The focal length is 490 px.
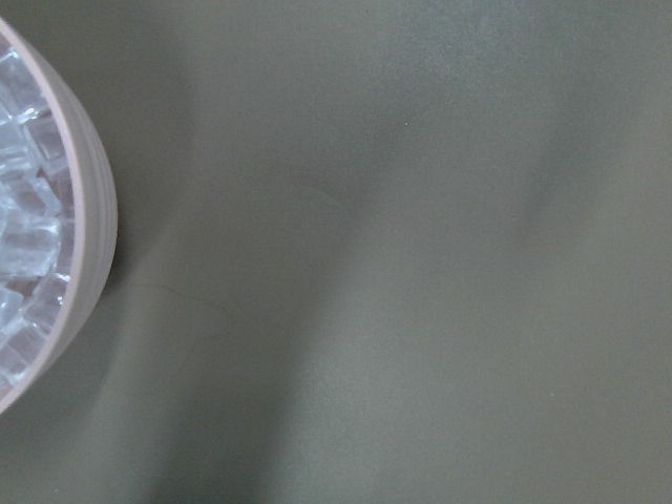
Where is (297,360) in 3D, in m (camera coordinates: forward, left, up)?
(0.281, 0.023, -0.064)

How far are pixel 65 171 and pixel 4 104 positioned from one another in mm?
35

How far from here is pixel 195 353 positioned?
28.3 centimetres

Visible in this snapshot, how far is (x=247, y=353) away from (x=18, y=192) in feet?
0.462

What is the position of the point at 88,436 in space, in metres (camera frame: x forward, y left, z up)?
(0.289, 0.148, -0.111)

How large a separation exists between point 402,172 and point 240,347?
136mm

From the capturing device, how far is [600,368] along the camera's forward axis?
27.7cm

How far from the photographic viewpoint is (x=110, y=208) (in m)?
0.221

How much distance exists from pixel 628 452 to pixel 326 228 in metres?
0.218

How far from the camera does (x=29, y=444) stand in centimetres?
29.1

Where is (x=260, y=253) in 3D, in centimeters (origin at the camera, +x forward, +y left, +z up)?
(27.7, 4.4, -0.2)

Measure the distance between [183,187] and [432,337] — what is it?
166 millimetres

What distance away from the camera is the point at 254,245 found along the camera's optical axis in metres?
0.277

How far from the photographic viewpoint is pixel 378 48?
0.266m

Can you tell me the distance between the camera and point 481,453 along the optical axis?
11.13 inches

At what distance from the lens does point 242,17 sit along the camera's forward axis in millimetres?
267

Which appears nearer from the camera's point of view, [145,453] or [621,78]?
[621,78]

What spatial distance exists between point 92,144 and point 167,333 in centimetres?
12.2

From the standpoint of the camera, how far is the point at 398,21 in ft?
0.869

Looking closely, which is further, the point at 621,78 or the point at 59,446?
the point at 59,446
